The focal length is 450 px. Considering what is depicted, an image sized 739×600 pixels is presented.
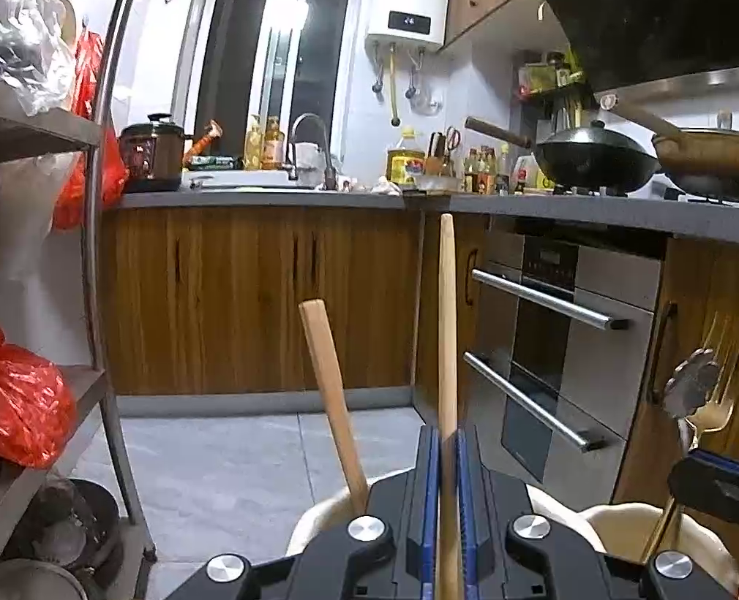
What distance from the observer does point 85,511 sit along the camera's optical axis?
2.365 feet

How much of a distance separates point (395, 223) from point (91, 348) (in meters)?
1.07

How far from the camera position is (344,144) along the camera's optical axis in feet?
6.50

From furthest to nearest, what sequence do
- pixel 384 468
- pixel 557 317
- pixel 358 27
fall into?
pixel 358 27 > pixel 384 468 > pixel 557 317

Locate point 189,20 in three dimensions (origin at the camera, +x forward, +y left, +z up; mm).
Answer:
(1642, 867, 1259)

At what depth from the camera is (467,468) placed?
0.10 metres

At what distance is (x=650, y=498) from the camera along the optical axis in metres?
0.53

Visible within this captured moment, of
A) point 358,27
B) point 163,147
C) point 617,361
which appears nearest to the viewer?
point 617,361

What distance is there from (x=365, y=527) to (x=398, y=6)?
7.016 ft

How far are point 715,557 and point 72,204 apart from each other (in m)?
1.40

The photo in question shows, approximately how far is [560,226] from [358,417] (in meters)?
1.05

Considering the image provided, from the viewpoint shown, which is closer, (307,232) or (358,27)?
(307,232)

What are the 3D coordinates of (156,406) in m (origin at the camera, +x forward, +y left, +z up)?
(1.480, 0.785, -0.366)

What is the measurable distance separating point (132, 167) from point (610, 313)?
1.50 meters

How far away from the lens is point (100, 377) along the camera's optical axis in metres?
0.70

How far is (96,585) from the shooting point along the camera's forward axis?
23.07 inches

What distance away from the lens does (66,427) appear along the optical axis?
504 millimetres

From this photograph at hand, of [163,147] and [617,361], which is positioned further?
[163,147]

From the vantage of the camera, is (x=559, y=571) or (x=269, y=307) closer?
(x=559, y=571)

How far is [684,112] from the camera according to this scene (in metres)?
1.00

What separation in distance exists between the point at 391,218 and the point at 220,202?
1.893ft

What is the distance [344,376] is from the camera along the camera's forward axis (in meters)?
1.61

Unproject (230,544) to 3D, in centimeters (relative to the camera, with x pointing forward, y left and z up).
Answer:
(92.8, 35.3, -56.6)
